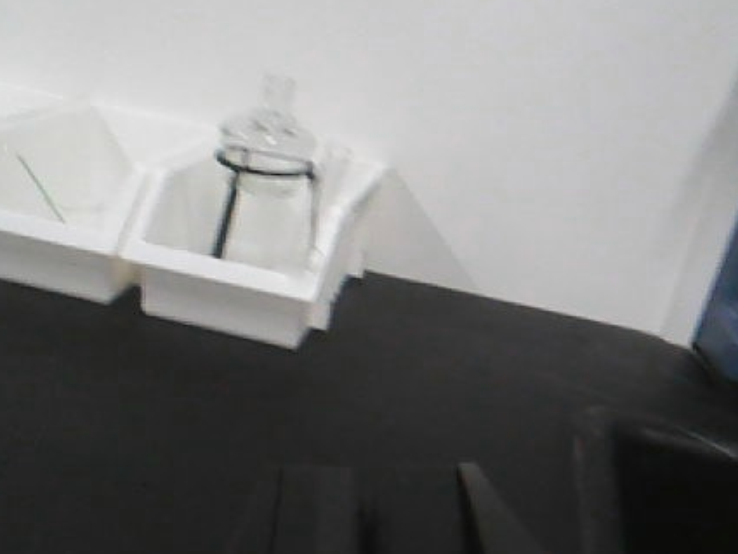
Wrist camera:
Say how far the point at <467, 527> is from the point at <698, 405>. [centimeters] Somewhere around 65.6 centimeters.
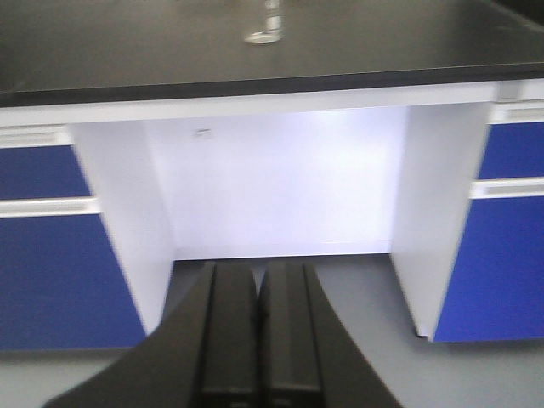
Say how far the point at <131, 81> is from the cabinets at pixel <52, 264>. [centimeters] Somewhere around 45.2 centimeters.
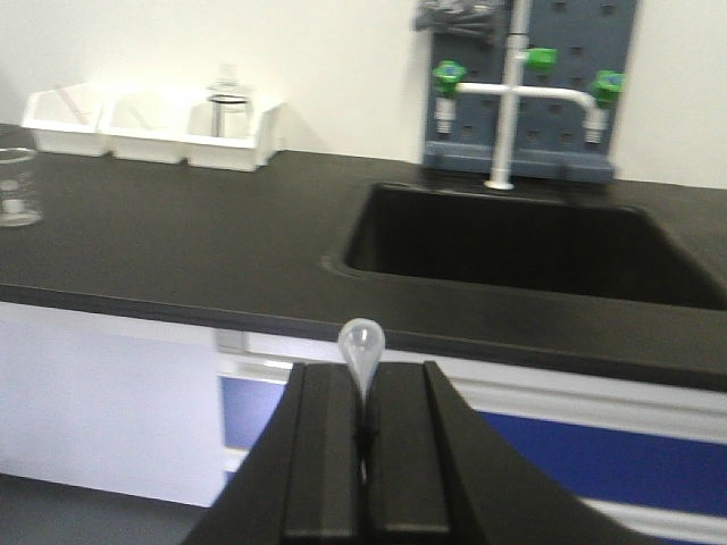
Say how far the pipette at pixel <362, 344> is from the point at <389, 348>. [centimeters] Somewhere around 49.7 centimeters.
